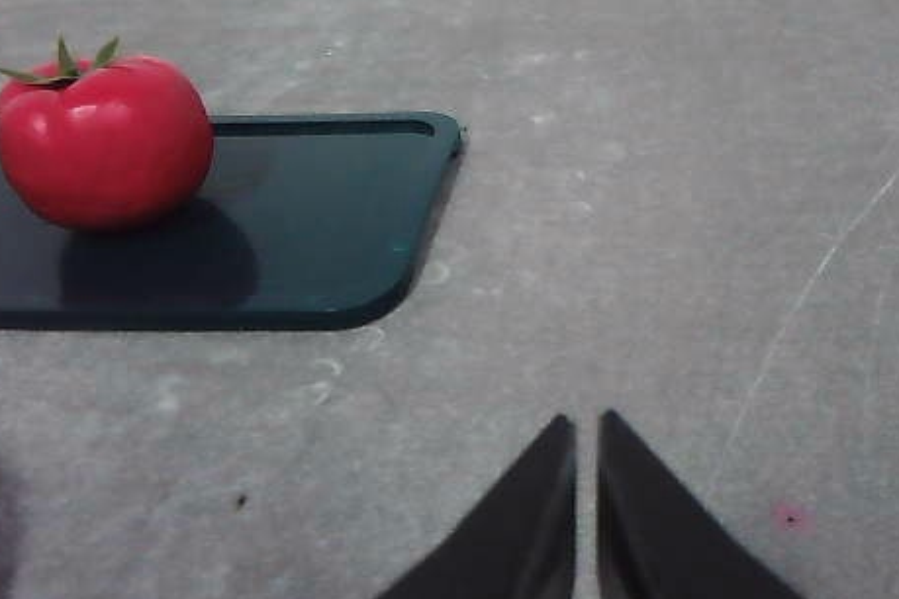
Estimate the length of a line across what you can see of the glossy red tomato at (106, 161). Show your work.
True size ~ 6.6 cm
Edge pixels: (94, 65), (115, 230)
Size in the image = sqrt((115 - 94)**2 + (230 - 65)**2) = 166 px
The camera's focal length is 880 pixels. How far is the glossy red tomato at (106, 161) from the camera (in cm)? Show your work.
Distance from the camera = focal length * true size / size in the image = 880 * 6.6 / 166 = 35.0 cm
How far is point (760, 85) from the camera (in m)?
0.480
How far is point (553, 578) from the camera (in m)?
0.096
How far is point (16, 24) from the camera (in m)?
0.609
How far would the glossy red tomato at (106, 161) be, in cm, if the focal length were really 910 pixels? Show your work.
Distance from the camera = focal length * true size / size in the image = 910 * 6.6 / 166 = 36.2 cm
